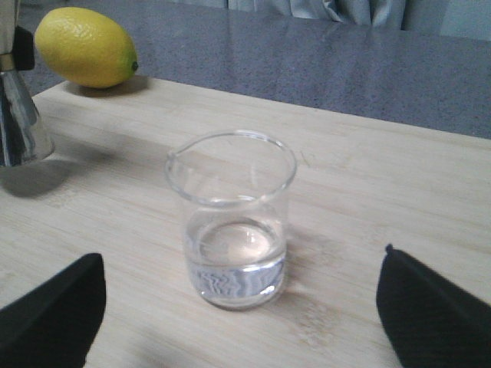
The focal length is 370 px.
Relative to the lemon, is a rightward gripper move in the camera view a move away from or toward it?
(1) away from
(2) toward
1

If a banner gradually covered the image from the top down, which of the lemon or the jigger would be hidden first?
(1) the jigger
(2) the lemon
2

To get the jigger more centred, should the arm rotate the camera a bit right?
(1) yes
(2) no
2

